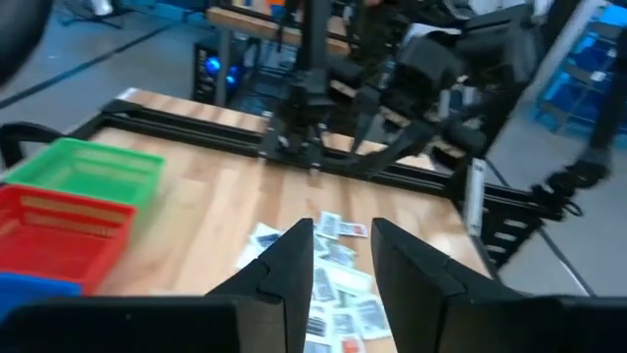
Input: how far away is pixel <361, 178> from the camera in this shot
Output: 66.9 centimetres
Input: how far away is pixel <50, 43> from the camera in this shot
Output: 283.4 centimetres
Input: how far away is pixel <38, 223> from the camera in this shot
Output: 39.4 centimetres
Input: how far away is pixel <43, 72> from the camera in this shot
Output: 242.3 centimetres
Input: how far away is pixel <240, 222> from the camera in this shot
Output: 49.1 centimetres
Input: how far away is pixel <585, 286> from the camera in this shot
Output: 185.0 centimetres
